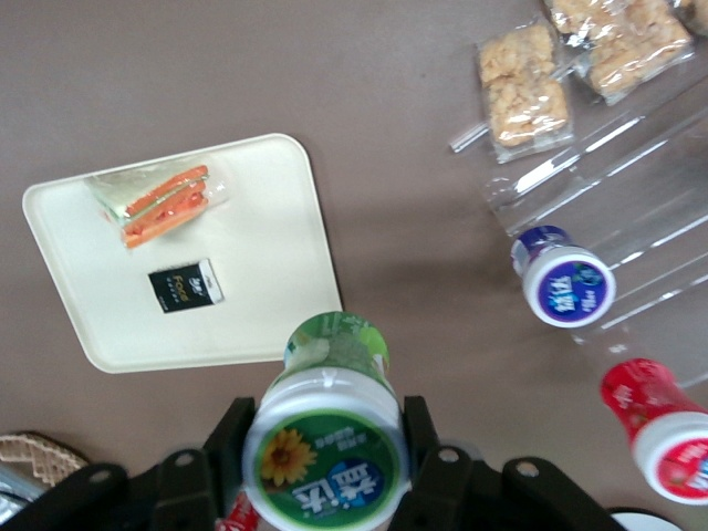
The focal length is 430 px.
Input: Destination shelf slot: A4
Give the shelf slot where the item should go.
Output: The item should go in shelf slot A4.
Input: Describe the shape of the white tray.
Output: rectangular with rounded corners
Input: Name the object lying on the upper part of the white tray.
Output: a wrapped sandwich
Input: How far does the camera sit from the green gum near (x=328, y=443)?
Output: Approx. 133 mm
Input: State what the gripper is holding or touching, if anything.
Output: The gripper is holding a bottle with a green label and a white-rimmed lid.
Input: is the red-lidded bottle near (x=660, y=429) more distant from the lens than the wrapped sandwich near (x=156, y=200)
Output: No
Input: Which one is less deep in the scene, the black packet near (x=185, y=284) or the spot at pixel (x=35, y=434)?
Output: The black packet near (x=185, y=284)
